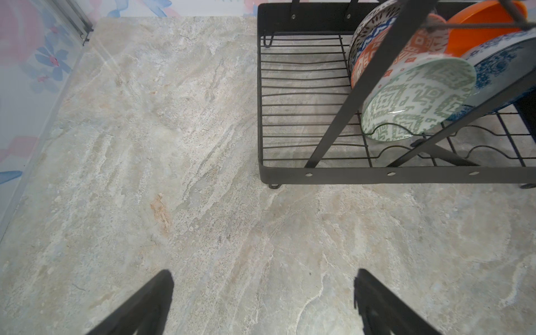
[request] sideways move needed to align with the orange bowl seen at (x=486, y=12)? (Unit: centimetres) Digits only. Use signs: + is right.
[reply] 30.8
[request] Is the orange bowl seen at (x=486, y=12) beyond where the jaws end up after a 40 centimeters advance along their pointing direction?
[reply] no
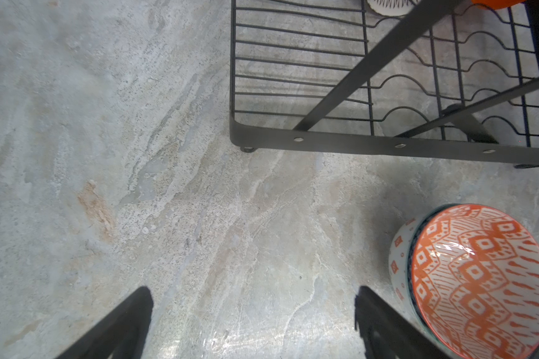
[request] sideways move needed to align with the rack seen at (x=437, y=83)? (Unit: centimetres) Digits only. Count right as positive.
[reply] 23.5
[request] Is the rack seen at (x=437, y=83) beyond where the jaws end up after a 50 centimeters advance along their pointing direction?
[reply] no
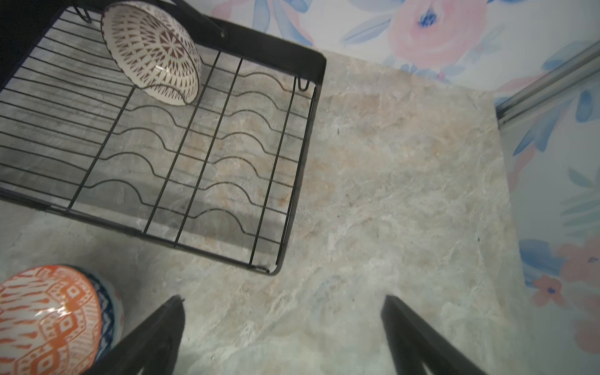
[request] sideways move needed to align with the white patterned bowl seen at (x=148, y=42)? (Unit: centimetres) Digits only. Use signs: + is right.
[reply] -18.1
[request] Is the white patterned bowl seen at (x=148, y=42) beyond where the jaws end up after a 20 centimeters advance along their pointing direction?
[reply] yes
